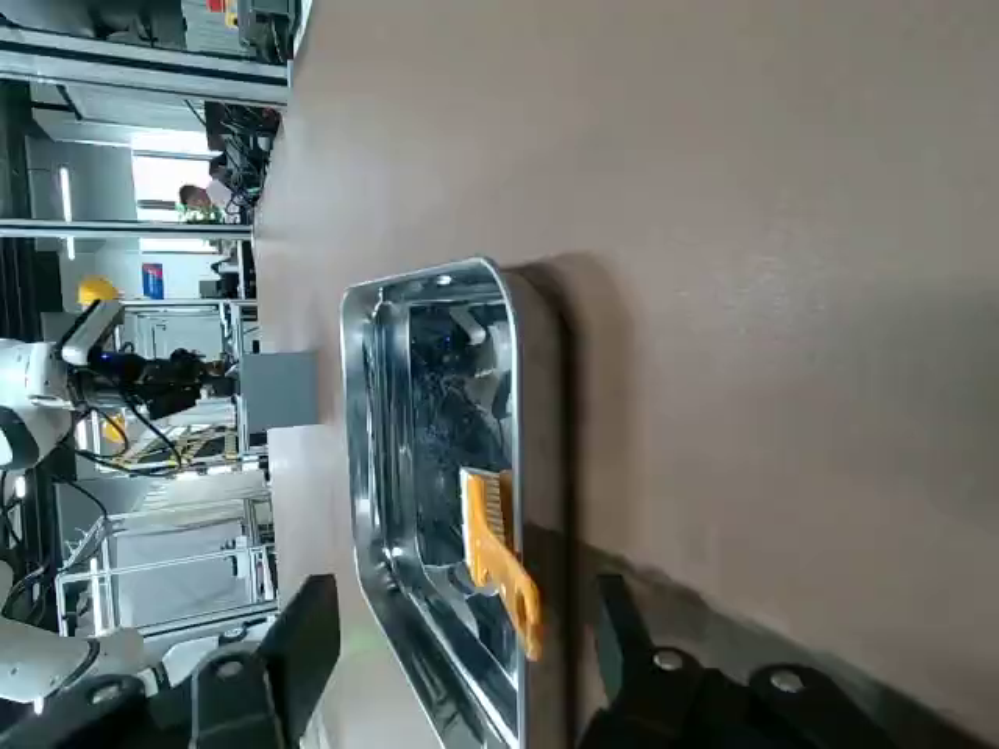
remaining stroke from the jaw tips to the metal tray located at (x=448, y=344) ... 13.6 centimetres
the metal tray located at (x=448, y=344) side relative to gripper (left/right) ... left
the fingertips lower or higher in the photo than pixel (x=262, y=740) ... higher
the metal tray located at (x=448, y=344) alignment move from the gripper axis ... 1.7 centimetres left, then 5.5 centimetres up
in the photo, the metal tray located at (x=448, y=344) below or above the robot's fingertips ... above
